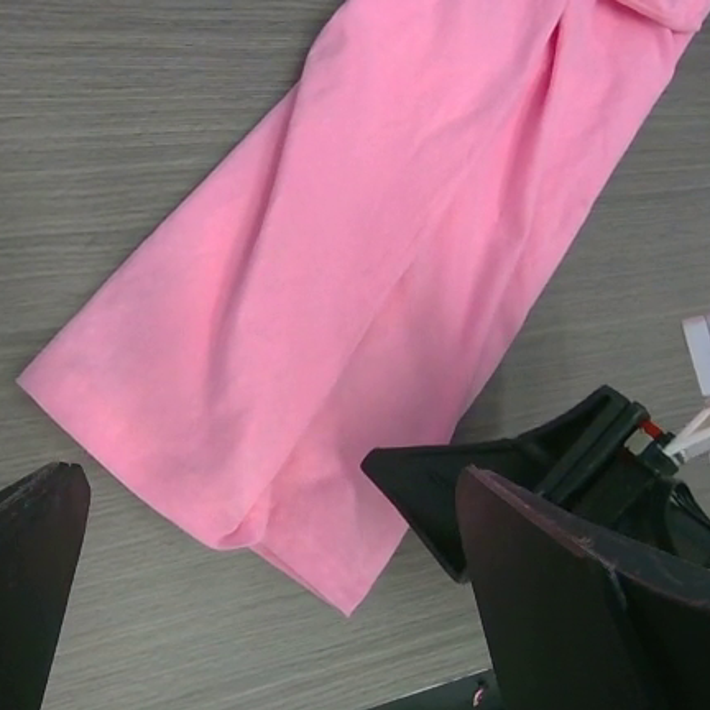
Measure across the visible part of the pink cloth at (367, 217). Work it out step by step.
Real span ≈ 19.2 cm
Endpoints: (241, 144), (527, 311)
Span in the image = √((527 − 241)² + (311 − 144)²) = 331 px
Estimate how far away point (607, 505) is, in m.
0.251
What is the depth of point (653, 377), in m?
0.433
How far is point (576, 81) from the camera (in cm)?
40.4
